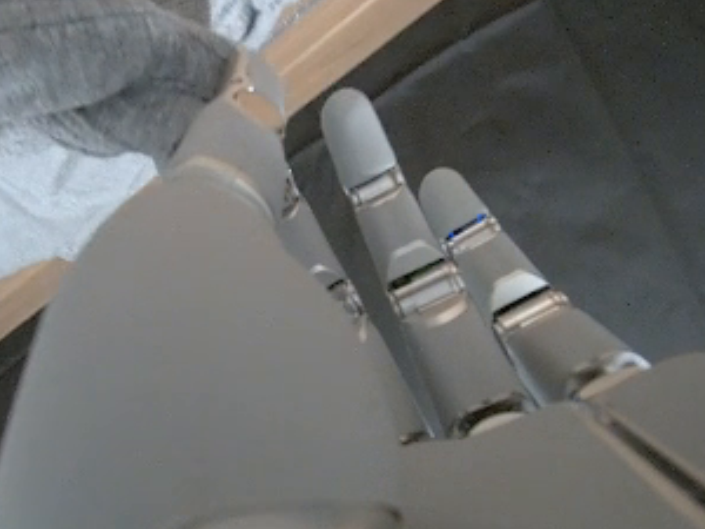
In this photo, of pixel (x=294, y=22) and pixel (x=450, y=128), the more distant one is pixel (x=450, y=128).
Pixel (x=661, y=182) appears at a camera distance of seventy-three centimetres.
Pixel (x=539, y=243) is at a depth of seventy-four centimetres.
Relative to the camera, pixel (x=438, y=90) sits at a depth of seventy-five centimetres.
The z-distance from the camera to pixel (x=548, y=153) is seventy-four centimetres.
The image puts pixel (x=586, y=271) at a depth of seventy-four centimetres.
